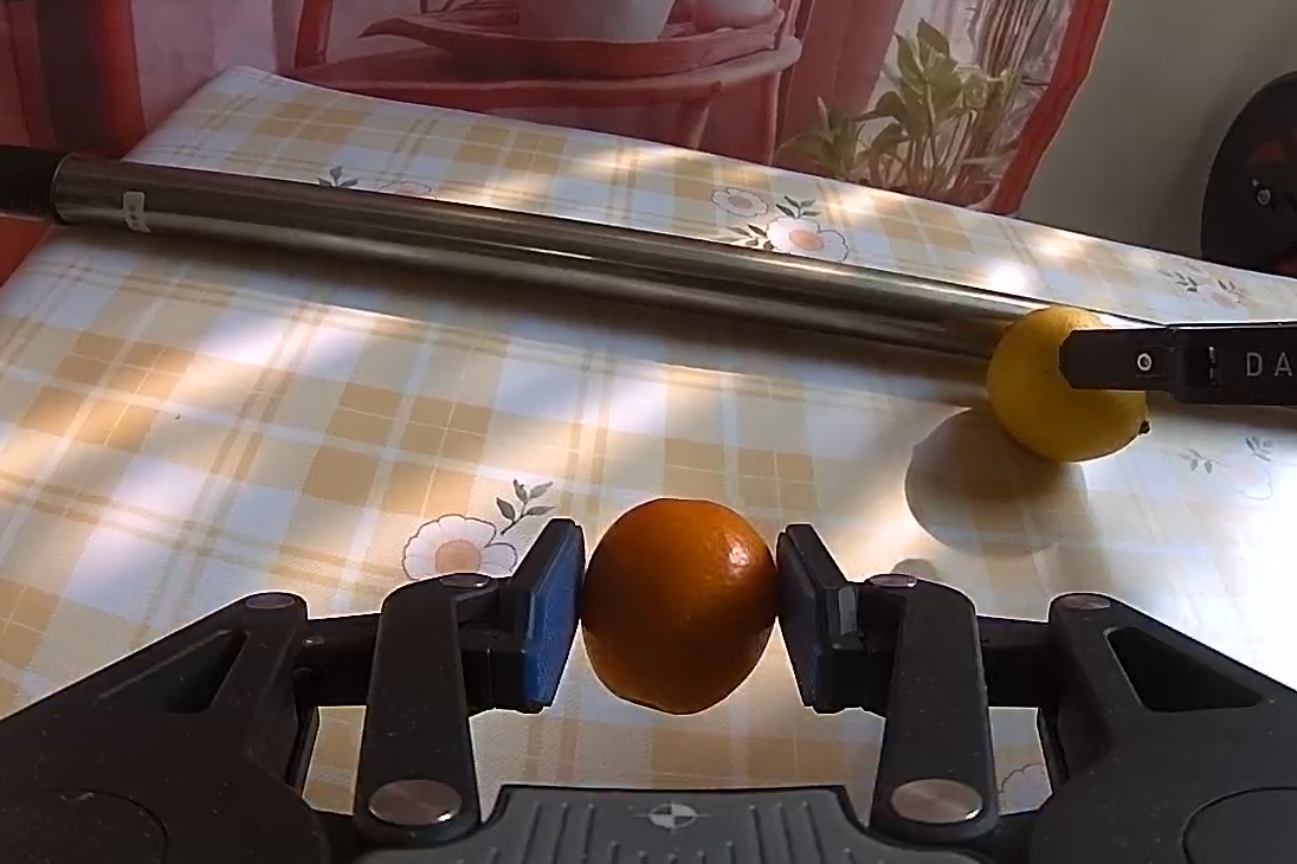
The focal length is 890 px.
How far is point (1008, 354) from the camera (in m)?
0.300
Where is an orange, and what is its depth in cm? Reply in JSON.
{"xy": [681, 580], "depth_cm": 13.1}
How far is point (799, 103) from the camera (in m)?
0.795
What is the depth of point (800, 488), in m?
0.282
